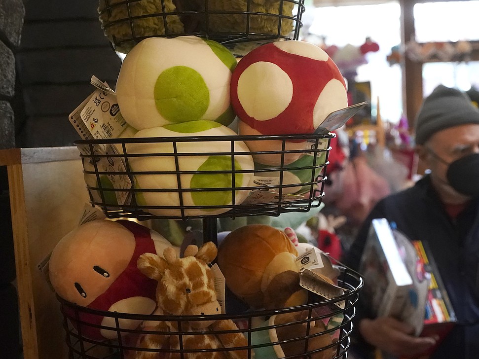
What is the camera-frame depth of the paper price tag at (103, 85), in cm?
51.7
